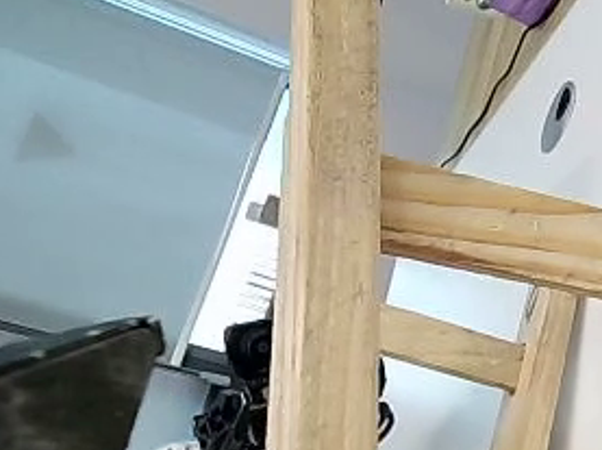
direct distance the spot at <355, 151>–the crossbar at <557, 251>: 7.0 centimetres.
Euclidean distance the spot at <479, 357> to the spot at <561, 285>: 14.5 centimetres.
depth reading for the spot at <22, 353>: 8.0 centimetres.
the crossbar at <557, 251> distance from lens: 17.1 centimetres.
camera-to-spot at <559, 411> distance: 30.6 centimetres.
